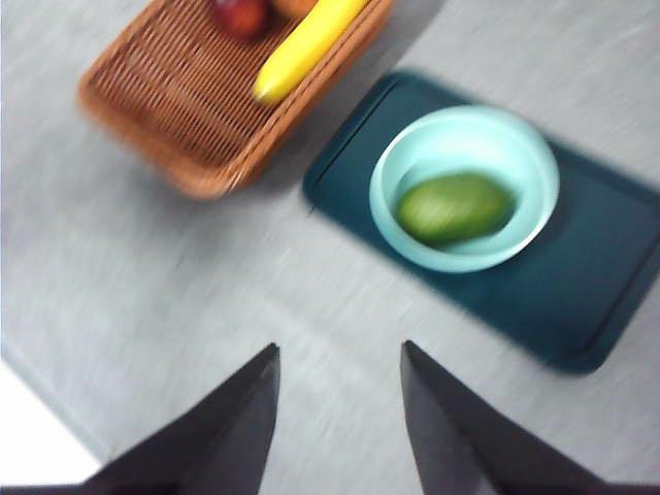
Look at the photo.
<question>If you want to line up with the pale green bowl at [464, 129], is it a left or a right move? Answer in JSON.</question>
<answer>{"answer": "right"}</answer>
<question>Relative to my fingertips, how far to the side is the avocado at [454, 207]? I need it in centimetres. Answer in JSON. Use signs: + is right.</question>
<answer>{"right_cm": 7.9}</answer>
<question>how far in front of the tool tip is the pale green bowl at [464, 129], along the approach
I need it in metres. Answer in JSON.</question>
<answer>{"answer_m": 0.247}</answer>
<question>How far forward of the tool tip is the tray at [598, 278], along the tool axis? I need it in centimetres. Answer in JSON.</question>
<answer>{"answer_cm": 20.2}</answer>
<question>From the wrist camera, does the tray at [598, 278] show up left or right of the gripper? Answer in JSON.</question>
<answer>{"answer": "right"}</answer>
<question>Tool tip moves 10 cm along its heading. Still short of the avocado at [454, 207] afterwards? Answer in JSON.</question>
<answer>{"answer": true}</answer>
